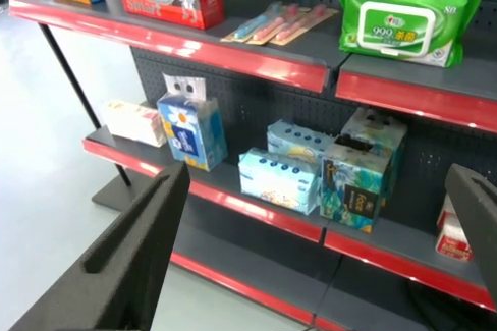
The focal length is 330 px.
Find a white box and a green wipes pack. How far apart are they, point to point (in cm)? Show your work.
White box: at (133, 122), depth ≈ 98.5 cm
Green wipes pack: at (402, 30), depth ≈ 51.7 cm
Offset in the image plane ≈ 65.3 cm
Depth offset = 98.5 - 51.7 = 46.8 cm
Straight-line distance = √(offset in the image plane² + depth offset²) = √(65.3² + 46.8²) = 80.3 cm
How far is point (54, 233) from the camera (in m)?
1.38
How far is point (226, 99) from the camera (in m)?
1.03
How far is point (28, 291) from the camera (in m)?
1.22
